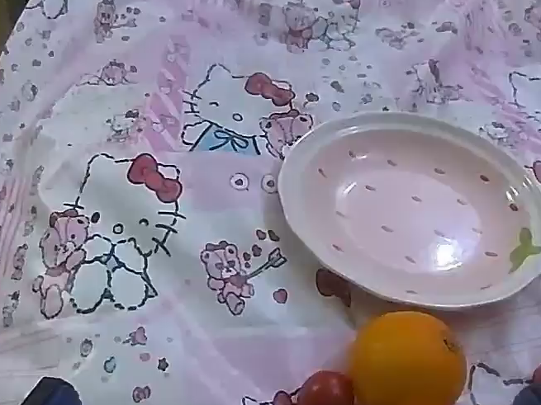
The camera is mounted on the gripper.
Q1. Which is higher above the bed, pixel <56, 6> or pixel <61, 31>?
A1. Pixel <56, 6>.

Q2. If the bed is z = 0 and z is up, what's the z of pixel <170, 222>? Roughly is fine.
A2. About 0 cm.

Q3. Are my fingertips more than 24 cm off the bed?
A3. No.

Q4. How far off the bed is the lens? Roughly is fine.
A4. About 23 cm.

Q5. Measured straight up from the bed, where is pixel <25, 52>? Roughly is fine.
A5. About 4 cm.

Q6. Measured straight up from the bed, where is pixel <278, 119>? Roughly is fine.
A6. About 0 cm.

